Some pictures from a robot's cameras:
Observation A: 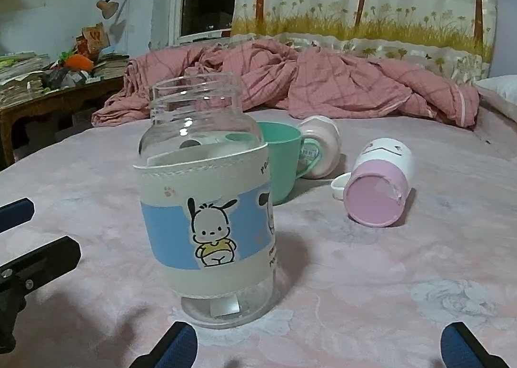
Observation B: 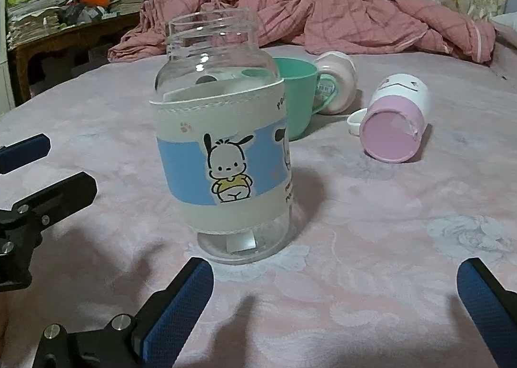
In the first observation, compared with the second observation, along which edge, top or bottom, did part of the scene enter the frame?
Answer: top
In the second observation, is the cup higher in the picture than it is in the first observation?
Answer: yes
